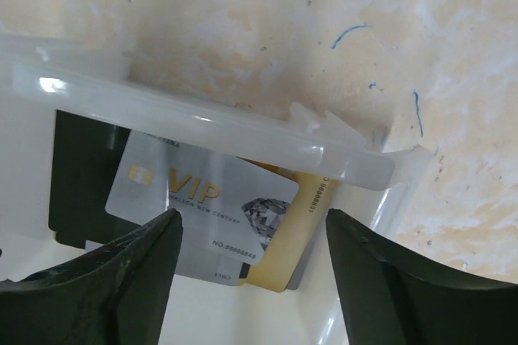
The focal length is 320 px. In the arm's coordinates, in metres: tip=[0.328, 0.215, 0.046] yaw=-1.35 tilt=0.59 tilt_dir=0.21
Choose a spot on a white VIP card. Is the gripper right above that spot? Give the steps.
White VIP card: at (230, 197)
Going straight down, the gripper lands at: (255, 201)
Gap right in the image ≈ -0.014 m
Gap up in the image ≈ 0.003 m
Image right, in the arm's axes = (cos(yaw), sin(yaw)) = (cos(-1.35), sin(-1.35)) = (0.219, -0.976)
Image up, in the arm's axes = (-sin(yaw), cos(yaw)) = (0.976, 0.219)
Move = gap right * image right + gap up * image up = -0.014 * (0.219, -0.976) + 0.003 * (0.976, 0.219) = (0.000, 0.014) m
New position = tip + move = (0.328, 0.215) + (0.000, 0.014) = (0.328, 0.229) m
Distance to move = sqrt(0.000^2 + 0.014^2) = 0.014 m
Lined up (within 0.02 m)? 0.014 < 0.02, so yes
